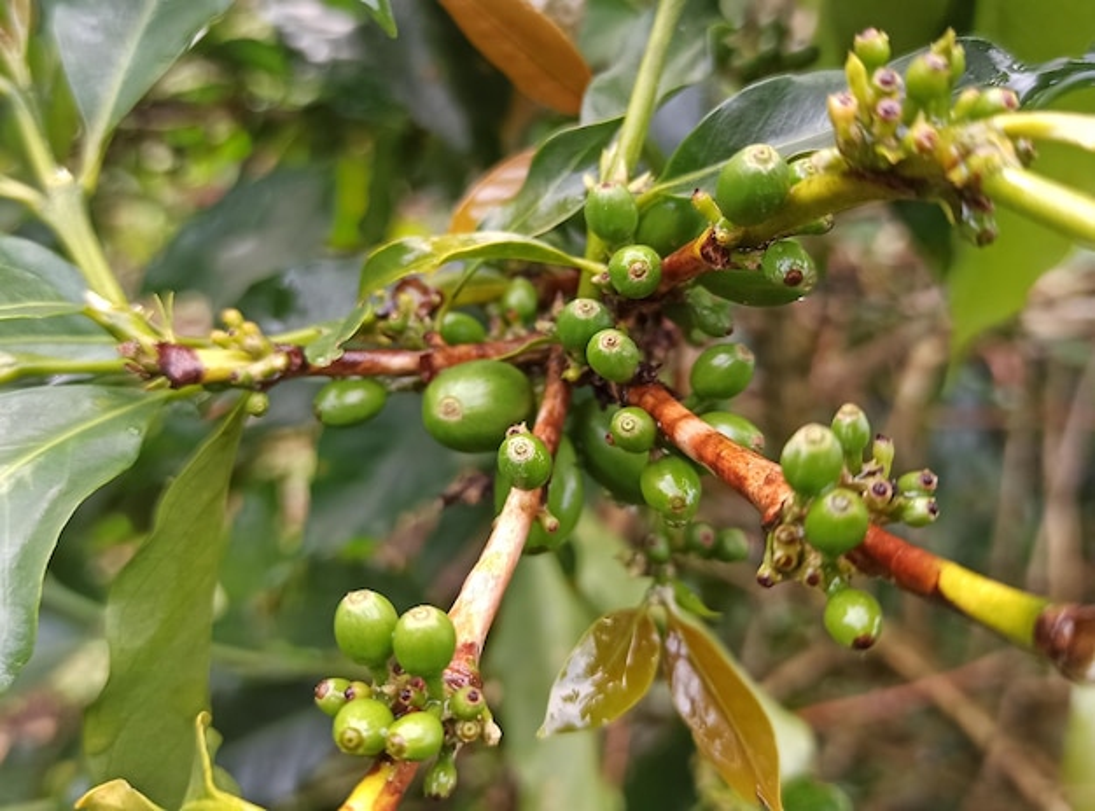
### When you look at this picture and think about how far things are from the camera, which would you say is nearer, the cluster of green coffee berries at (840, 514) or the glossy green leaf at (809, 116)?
The cluster of green coffee berries.

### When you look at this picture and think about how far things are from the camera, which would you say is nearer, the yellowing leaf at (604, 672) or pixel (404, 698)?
Pixel (404, 698).

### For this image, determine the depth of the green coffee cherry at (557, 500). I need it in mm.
206mm.

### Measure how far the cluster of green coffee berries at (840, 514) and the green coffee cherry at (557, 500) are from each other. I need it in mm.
54mm.

